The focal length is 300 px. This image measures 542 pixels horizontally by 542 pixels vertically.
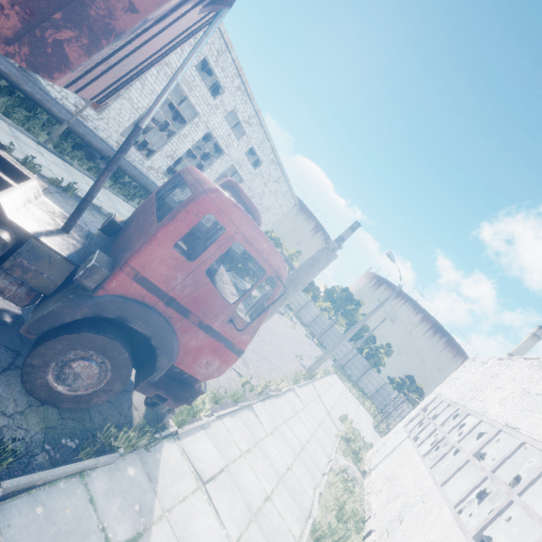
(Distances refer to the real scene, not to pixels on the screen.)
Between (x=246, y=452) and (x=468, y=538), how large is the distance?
4725 millimetres

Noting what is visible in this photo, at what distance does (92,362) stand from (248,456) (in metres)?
4.94

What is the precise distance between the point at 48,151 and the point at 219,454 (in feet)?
41.5

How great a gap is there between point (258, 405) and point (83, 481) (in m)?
6.56

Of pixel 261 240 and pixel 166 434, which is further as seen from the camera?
pixel 166 434

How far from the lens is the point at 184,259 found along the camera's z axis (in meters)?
3.90

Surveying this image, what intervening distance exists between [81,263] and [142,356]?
65.1 inches

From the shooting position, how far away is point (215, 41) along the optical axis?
62.6 ft

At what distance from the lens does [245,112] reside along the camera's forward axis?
80.3ft

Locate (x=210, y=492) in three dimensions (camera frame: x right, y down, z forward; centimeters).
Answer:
(-106, 386, 543)

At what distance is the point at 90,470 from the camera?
4076 mm

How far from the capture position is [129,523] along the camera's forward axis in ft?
13.1

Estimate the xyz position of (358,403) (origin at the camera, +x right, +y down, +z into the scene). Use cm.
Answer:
(926, 1396, 3224)

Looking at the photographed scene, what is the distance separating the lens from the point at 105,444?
178 inches

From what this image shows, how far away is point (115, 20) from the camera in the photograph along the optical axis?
2.67m

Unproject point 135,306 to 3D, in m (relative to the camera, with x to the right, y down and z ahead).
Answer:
(-1.72, 0.44, 3.87)

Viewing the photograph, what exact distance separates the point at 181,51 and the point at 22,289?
794 inches

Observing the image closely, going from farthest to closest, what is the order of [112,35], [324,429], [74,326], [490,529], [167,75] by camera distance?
1. [167,75]
2. [324,429]
3. [490,529]
4. [74,326]
5. [112,35]

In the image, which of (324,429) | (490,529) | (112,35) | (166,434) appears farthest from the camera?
(324,429)

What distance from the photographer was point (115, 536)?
3.74 meters

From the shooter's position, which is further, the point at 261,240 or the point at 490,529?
the point at 490,529

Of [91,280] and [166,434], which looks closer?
[91,280]

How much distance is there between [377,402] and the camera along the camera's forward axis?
46.1 meters
